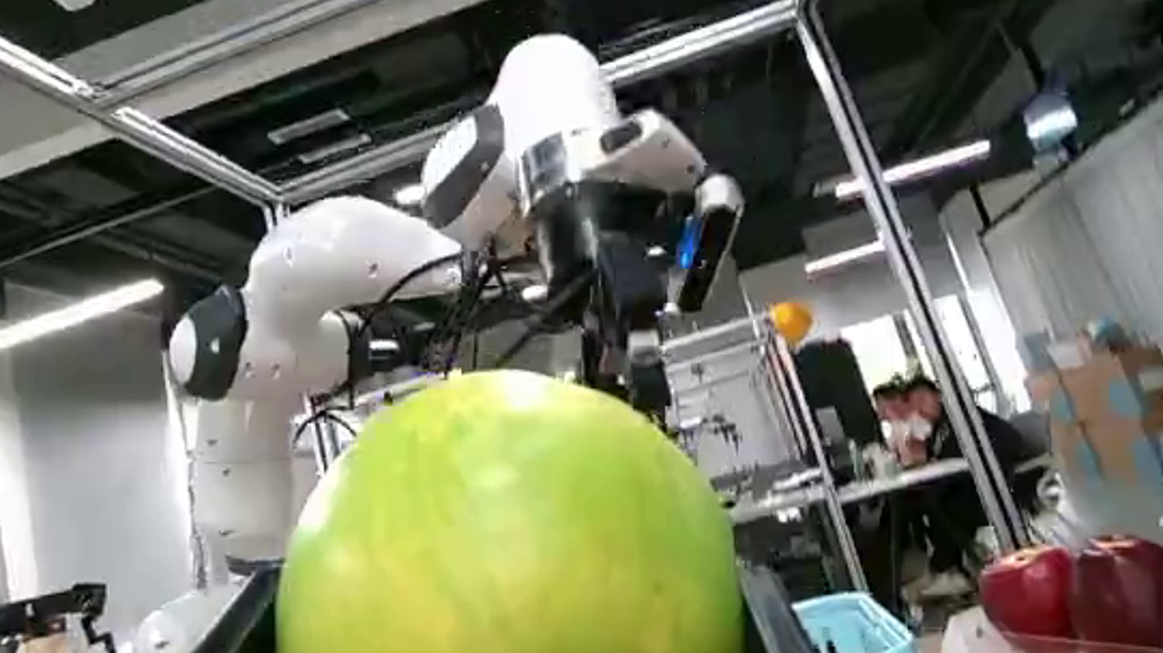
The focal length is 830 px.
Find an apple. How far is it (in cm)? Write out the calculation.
Position in the image: (1024, 587)
Edge pixels: (1024, 549), (1027, 652)
Apparent size = √((1027 − 1024)² + (652 − 549)²) = 103 px
True size ≈ 7.2 cm
Distance = focal length × true size / apparent size = 830 × 7.2 / 103 = 58.0 cm
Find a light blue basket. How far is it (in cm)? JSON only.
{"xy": [848, 624], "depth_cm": 96.0}
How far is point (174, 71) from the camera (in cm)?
117.9
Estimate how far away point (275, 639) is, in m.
0.125
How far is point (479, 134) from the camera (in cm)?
55.1
